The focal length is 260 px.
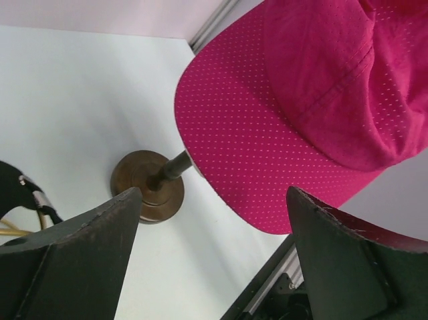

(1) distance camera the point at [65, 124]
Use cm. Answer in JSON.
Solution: {"estimate_cm": 48.3}
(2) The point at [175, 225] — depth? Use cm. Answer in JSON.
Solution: {"estimate_cm": 54.1}
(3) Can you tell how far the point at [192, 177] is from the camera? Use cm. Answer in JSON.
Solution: {"estimate_cm": 62.6}
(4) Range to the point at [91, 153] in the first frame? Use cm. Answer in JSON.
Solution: {"estimate_cm": 49.1}
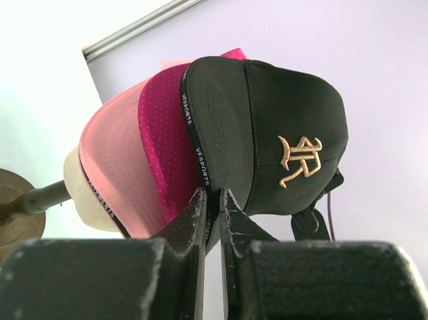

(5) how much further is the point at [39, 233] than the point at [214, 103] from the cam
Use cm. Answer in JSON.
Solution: {"estimate_cm": 27.2}
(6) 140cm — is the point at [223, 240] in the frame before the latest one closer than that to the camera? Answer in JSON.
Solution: {"estimate": true}
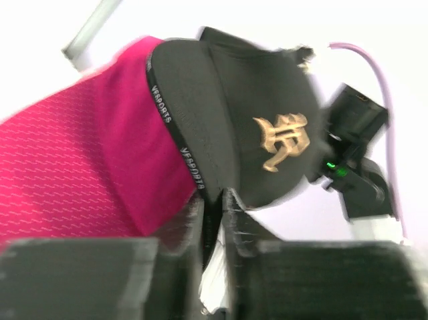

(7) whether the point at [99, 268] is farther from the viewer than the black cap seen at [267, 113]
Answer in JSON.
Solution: {"estimate": false}
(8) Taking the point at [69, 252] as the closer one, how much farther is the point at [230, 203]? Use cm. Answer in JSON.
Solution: {"estimate_cm": 8.2}
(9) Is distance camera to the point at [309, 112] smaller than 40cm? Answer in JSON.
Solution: {"estimate": true}
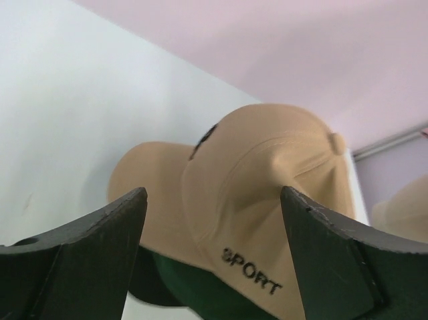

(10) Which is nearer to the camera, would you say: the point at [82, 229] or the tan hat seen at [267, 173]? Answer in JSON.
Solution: {"estimate": "point at [82, 229]"}
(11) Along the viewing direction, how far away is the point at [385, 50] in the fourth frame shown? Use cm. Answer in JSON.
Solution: {"estimate_cm": 55.8}
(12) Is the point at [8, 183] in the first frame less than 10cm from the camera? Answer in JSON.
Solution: {"estimate": false}
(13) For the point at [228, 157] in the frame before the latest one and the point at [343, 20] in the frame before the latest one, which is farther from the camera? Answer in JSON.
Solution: {"estimate": "point at [343, 20] in the frame before the latest one"}
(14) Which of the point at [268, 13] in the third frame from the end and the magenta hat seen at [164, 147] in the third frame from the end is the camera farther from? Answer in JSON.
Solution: {"estimate": "point at [268, 13] in the third frame from the end"}
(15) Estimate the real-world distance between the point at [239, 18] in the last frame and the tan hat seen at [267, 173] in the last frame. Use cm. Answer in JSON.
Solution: {"estimate_cm": 45.4}
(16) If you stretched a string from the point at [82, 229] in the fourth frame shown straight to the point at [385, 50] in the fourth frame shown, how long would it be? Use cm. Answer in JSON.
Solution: {"estimate_cm": 67.7}
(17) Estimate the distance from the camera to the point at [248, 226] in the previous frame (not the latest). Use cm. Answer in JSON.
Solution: {"estimate_cm": 9.0}
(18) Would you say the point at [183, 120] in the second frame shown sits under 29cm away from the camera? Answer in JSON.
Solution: {"estimate": true}
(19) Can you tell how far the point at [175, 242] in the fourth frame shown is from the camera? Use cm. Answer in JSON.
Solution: {"estimate_cm": 22.0}
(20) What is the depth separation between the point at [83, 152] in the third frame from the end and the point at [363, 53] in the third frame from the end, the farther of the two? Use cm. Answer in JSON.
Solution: {"estimate_cm": 49.1}
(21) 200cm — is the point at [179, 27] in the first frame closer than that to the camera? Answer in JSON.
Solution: {"estimate": true}
